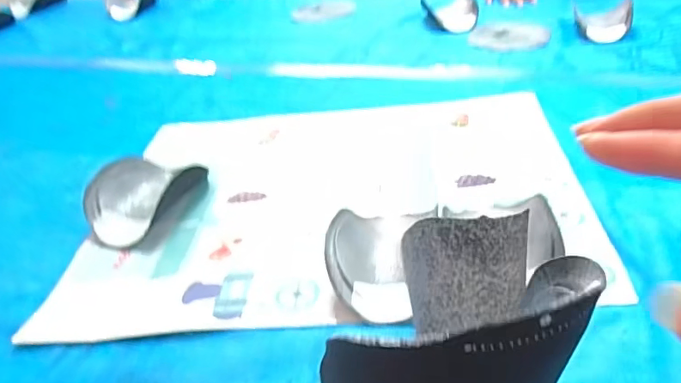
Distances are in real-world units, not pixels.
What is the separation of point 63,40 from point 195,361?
1.033 m

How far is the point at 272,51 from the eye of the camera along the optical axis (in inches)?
41.25

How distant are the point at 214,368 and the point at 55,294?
0.689 feet

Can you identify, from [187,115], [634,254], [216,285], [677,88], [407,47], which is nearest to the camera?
[634,254]

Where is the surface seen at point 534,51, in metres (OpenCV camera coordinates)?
(0.328, -0.235, 0.848)

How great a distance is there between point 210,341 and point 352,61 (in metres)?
0.614

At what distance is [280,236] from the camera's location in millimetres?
539

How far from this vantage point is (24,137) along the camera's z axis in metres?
0.858

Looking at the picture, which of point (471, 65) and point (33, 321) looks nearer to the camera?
point (33, 321)

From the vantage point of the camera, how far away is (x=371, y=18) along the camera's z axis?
1095 mm

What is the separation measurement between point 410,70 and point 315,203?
376 mm

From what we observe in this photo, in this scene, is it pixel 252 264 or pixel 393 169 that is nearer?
pixel 252 264

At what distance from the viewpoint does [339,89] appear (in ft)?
2.704

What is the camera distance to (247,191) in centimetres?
62.1

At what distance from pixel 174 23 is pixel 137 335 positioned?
3.146 feet

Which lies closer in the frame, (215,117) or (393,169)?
(393,169)

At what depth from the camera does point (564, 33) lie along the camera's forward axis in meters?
0.894

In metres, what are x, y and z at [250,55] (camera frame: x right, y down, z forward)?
(-0.171, -0.265, 1.050)

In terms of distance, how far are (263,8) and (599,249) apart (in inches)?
40.32

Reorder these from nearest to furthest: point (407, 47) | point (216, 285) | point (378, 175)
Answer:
point (216, 285) → point (378, 175) → point (407, 47)

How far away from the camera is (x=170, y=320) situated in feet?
1.521

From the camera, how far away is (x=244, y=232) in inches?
21.79

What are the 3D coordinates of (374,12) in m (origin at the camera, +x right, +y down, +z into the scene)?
(0.078, -0.383, 1.122)
